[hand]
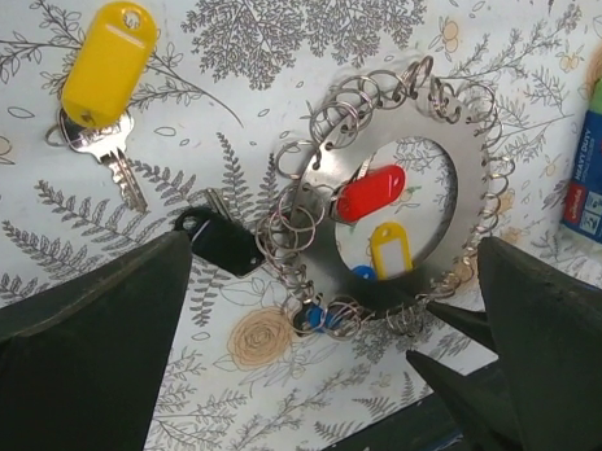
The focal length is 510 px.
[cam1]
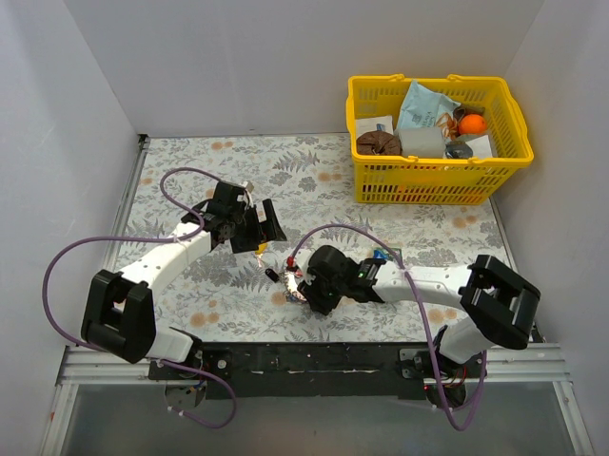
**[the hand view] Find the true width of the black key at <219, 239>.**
2.3 centimetres.

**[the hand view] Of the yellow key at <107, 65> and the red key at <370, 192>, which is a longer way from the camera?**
The red key.

